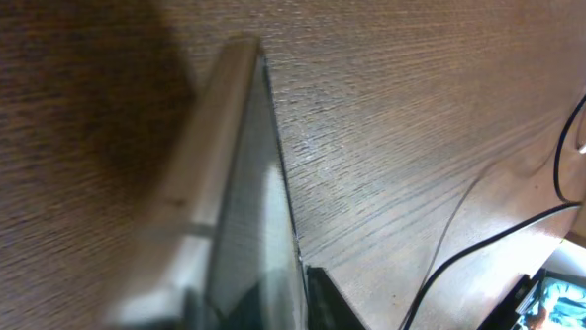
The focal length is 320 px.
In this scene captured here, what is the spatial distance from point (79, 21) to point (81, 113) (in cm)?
2.0

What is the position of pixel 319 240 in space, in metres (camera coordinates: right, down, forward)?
(0.012, 0.035, 0.150)

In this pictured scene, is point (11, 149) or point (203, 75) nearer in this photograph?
point (11, 149)

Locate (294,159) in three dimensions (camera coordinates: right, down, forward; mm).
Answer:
(1, -2, 123)

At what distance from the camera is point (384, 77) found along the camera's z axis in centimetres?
14.0

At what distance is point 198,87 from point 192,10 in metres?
0.020

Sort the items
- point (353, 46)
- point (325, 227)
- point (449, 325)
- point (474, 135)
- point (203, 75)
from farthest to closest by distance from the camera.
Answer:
1. point (449, 325)
2. point (474, 135)
3. point (325, 227)
4. point (353, 46)
5. point (203, 75)

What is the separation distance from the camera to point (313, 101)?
0.392 ft

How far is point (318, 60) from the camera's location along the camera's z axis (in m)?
0.115

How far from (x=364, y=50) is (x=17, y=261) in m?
0.128

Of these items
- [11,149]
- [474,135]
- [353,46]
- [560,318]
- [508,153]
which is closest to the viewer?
[11,149]

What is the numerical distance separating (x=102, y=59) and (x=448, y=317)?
1.276ft

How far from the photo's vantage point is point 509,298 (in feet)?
1.728

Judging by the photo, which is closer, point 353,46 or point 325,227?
point 353,46

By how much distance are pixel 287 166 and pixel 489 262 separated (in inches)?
14.02

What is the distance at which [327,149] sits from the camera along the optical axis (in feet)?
0.434

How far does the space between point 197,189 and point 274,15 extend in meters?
0.057

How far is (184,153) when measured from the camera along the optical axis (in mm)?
85

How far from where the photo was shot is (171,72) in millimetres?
85

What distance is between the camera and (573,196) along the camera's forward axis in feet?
1.982

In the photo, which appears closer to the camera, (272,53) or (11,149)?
(11,149)

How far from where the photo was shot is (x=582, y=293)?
1802mm

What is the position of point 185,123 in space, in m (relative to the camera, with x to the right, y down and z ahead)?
(-0.029, -0.011, 0.088)
